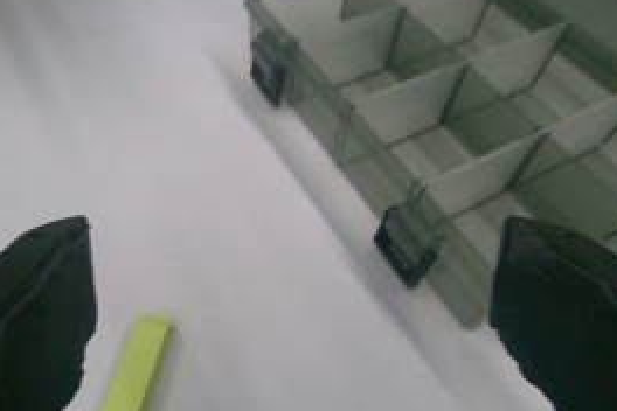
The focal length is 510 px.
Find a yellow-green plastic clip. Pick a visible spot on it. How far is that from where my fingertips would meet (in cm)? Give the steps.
Where the fingertips would meet: pixel (287, 239), depth ≈ 11.2 cm
Yellow-green plastic clip: pixel (132, 388), depth ≈ 17.8 cm
Forward = object depth − fingertip depth = 17.8 − 11.2 = 6.6 cm
Right of the fingertips ≈ -4.9 cm
Down from the fingertips ≈ 5.6 cm
Distance = √(forward² + right² + down²) = √(6.6² + (-4.9)² + 5.6²) = 9.9 cm
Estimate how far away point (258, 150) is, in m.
0.255
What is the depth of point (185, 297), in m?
0.209
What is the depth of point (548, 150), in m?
0.207
